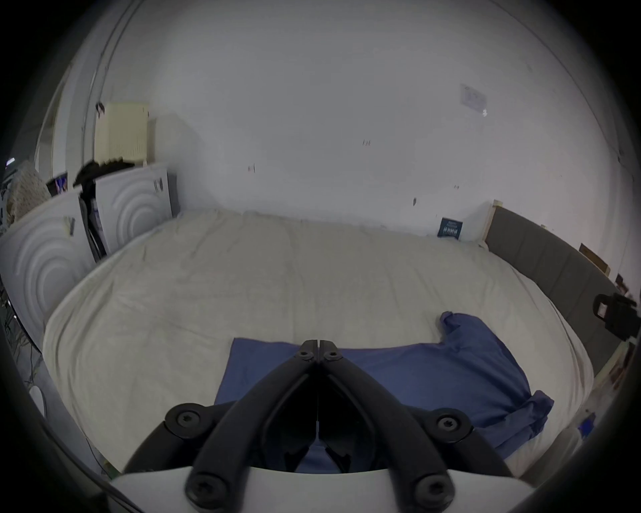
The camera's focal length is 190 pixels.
Taking depth into account, what's the distance between the spot at pixel [215, 338] and the spot at pixel [441, 385]?
(A) 787 mm
(B) 447 mm
(B)
How far does the spot at pixel [441, 385] lie from the point of view of this shot?
(A) 134 mm
(B) 259 mm
(B)
What's the camera depth reading for the spot at pixel [288, 324]?
(A) 82 mm
(B) 369 mm
(C) 174 mm
(B)
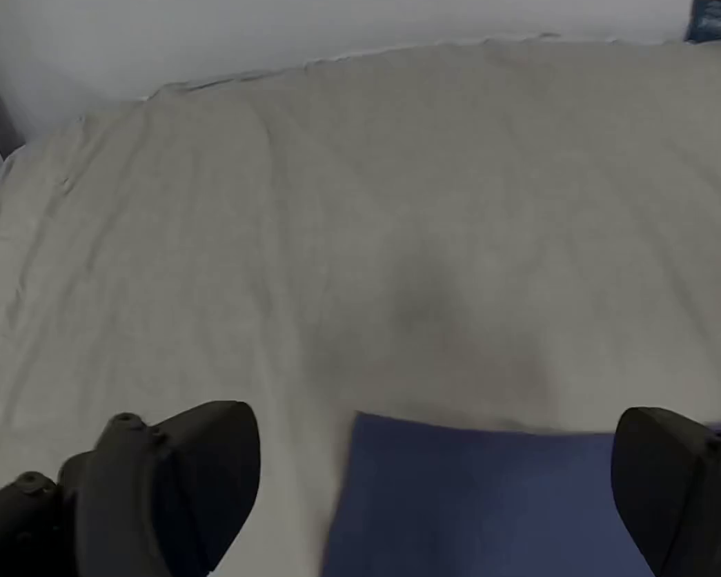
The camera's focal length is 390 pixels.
Taking depth into account, what's the distance between the spot at pixel [352, 540] and the spot at pixel [500, 126]?
(A) 525 mm
(B) 744 mm
(C) 261 mm
(D) 370 mm
(D)
How far does the spot at pixel [337, 227] lie from the point of view of this shot?
(A) 663 mm
(B) 312 mm
(B)
What's the camera depth reading for the spot at pixel [519, 47]?
(A) 458 mm
(B) 1059 mm
(C) 696 mm
(A)
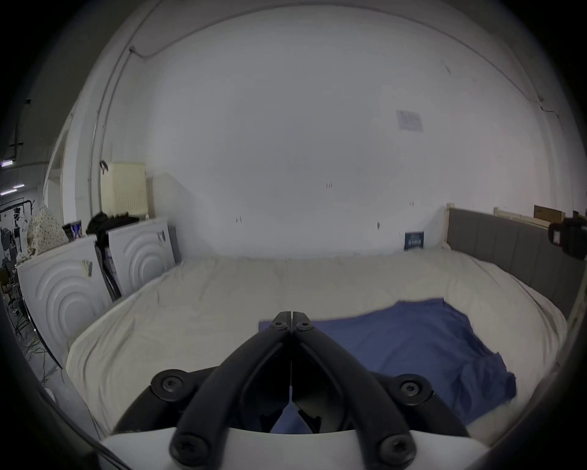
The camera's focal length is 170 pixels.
Taking depth into account, what's the distance between the spot at pixel [246, 347] and the spot at pixel [304, 239]?
(A) 1919 mm
(B) 956 mm
(C) 238 mm
(D) 477 mm
(B)
How far does the spot at pixel [304, 239] lie from the point of view of this shot?
(A) 477 mm
(B) 105 mm
(C) 1019 mm
(D) 223 mm
(C)
What's the camera depth reading for the spot at pixel [228, 113]?
(A) 608 mm
(B) 858 mm
(B)
